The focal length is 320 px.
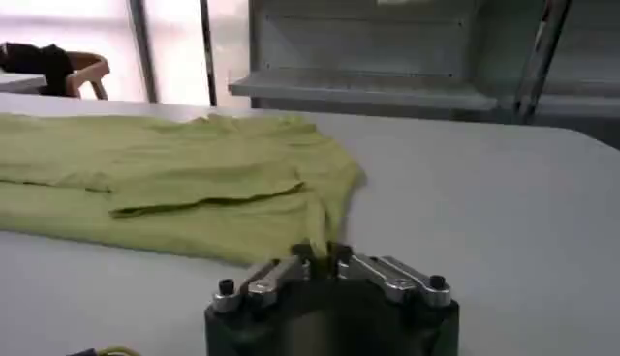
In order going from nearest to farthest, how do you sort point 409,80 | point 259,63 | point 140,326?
point 140,326
point 409,80
point 259,63

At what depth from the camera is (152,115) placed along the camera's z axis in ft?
1.76

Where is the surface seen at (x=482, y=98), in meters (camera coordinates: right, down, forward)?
(0.563, -0.286, 1.060)

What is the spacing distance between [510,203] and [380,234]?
14.7 centimetres

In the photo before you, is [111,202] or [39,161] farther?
[39,161]

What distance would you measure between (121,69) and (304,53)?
3.772 ft

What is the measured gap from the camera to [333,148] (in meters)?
0.41

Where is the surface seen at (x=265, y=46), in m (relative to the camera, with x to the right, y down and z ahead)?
(-0.211, -0.606, 1.413)

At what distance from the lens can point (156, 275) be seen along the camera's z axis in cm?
20.8

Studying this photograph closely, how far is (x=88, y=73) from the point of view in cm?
139.8

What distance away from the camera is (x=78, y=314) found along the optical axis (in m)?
0.18

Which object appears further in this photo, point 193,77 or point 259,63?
point 193,77

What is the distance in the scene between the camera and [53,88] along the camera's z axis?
1.61 m

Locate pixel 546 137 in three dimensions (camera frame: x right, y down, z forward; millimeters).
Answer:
(366, -73, 498)

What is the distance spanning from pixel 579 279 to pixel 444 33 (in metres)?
1.32

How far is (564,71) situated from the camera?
1.28 metres

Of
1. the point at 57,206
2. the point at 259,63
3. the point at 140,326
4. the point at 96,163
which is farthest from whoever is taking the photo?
the point at 259,63

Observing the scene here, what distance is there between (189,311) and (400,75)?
135.6cm

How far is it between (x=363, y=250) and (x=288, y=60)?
52.69 inches

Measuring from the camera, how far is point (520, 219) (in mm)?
283

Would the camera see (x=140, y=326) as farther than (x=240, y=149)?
No

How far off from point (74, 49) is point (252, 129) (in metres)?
1.98

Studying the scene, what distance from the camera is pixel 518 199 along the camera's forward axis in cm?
31.6
